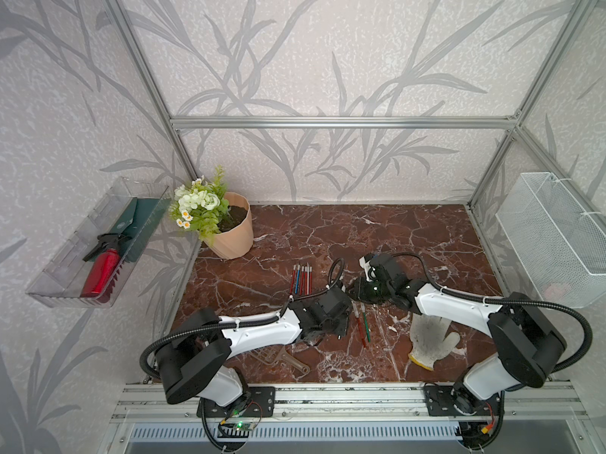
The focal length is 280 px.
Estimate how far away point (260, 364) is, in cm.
81.4
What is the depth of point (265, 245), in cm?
109.3
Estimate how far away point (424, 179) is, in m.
1.189
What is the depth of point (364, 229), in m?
1.141
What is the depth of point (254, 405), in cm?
74.0
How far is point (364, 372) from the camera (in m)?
0.803
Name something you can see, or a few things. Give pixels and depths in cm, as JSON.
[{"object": "green garden trowel", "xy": [139, 216], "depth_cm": 75.4}, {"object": "terracotta flower pot", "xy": [235, 238], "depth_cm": 91.5}, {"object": "red spray bottle", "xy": [99, 276], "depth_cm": 58.4}, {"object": "aluminium base rail", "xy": [130, 403], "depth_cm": 76.3}, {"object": "artificial white flower plant", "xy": [200, 202], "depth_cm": 80.3}]
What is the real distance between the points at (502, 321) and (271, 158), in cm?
92.5
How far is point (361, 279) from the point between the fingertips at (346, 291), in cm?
11.1
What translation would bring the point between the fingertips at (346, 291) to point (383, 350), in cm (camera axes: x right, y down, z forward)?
10.9, 16.9, -3.3
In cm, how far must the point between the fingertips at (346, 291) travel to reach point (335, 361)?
20.4
